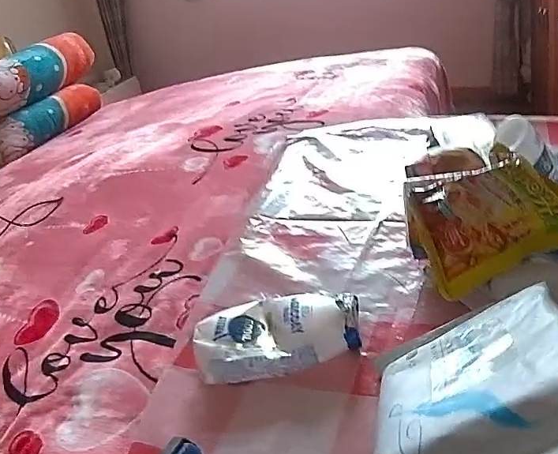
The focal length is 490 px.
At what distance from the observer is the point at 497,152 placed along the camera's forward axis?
11.13 inches

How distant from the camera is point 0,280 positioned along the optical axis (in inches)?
30.17

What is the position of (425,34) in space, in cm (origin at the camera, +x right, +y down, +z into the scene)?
(74.8, -109.8, 247.3)

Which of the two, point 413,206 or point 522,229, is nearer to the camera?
point 522,229

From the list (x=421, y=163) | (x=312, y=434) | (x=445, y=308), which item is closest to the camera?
(x=312, y=434)

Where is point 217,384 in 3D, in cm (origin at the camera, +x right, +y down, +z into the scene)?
(-3.7, 8.6, 26.2)

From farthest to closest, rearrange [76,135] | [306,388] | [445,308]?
1. [76,135]
2. [445,308]
3. [306,388]

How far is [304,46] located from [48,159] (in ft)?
5.662

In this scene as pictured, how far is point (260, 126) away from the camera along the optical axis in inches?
40.30

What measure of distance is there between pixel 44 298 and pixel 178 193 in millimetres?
288

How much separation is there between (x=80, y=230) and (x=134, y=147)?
416mm

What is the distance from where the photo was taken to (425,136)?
493 millimetres

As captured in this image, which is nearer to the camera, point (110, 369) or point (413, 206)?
point (413, 206)

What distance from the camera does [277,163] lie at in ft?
1.692

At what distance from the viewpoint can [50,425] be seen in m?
0.395

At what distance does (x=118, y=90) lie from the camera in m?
2.623

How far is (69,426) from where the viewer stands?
38.8 cm

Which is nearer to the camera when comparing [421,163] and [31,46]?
[421,163]

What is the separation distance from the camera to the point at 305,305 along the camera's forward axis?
0.267 meters

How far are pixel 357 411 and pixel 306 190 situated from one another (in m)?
0.253

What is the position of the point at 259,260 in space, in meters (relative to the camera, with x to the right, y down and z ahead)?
(-0.015, 0.025, 0.360)

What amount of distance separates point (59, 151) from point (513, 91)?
2224 mm

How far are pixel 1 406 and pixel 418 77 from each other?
1195mm
